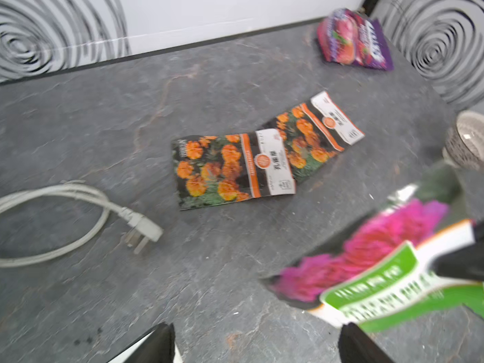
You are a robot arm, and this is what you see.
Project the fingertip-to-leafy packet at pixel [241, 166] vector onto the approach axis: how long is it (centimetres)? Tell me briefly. The leafy packet at pixel [241, 166]: 26.7 cm.
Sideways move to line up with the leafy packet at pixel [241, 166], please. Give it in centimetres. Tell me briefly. Just about 2.2 cm left.
